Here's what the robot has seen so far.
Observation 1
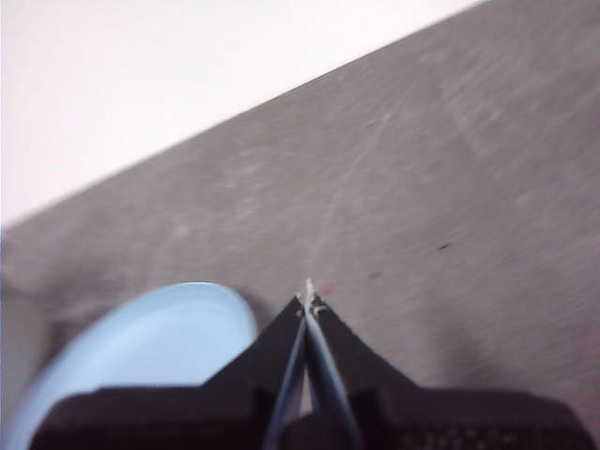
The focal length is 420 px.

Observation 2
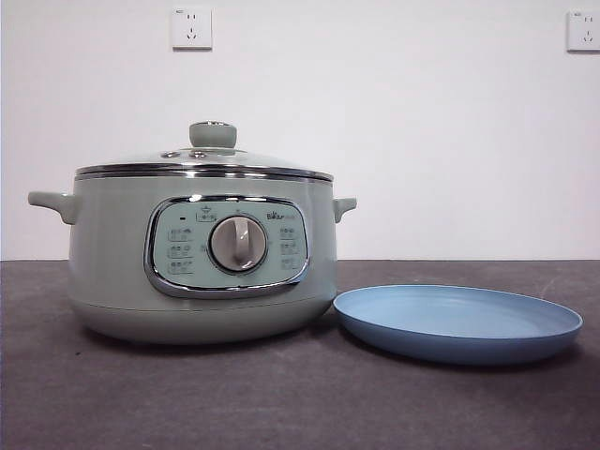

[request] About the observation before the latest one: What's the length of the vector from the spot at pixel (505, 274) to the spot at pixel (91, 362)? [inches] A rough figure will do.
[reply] 12 in
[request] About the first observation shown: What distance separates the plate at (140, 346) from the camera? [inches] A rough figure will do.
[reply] 13 in
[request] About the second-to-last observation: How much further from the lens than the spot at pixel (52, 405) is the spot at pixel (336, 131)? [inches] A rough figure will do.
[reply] 8 in
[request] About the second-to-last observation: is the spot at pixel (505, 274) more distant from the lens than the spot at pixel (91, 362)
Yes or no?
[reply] No
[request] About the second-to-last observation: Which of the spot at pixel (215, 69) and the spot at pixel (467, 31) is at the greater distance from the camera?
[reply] The spot at pixel (215, 69)
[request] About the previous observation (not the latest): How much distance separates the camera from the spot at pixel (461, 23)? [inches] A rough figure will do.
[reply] 25 in
